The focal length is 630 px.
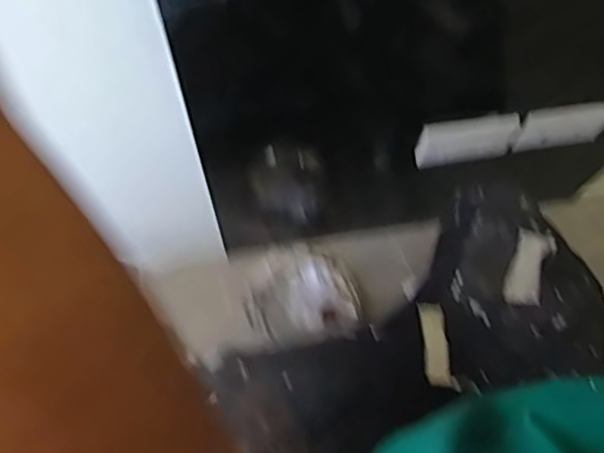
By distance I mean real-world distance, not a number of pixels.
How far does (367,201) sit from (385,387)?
1.273ft

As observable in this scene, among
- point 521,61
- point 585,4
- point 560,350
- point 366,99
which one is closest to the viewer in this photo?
point 560,350

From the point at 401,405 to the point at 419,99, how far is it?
0.47 m

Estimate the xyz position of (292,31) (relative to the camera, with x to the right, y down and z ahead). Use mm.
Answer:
(-15, -296, 949)

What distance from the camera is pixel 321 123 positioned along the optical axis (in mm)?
1003

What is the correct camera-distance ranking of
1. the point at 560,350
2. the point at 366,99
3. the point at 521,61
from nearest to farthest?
1. the point at 560,350
2. the point at 521,61
3. the point at 366,99

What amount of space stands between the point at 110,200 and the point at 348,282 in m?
0.40

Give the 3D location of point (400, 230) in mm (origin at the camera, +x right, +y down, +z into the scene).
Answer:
(161, 7, 1028)

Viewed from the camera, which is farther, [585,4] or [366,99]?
[366,99]

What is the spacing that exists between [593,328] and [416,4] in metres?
0.50

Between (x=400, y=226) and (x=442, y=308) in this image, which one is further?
(x=400, y=226)

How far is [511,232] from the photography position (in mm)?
754

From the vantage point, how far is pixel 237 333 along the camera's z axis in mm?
944

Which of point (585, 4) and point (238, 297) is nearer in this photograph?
point (585, 4)

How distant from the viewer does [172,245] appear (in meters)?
0.92

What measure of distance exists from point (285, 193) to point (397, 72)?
263 millimetres

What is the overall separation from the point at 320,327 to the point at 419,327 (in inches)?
11.23

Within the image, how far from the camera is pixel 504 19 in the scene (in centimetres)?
86.3

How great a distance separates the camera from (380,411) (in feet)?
2.29

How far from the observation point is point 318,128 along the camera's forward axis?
3.301ft

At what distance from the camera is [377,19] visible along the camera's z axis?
918 millimetres

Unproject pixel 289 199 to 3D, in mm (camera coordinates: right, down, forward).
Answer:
(-21, -45, 1038)

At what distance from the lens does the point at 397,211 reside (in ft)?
3.36
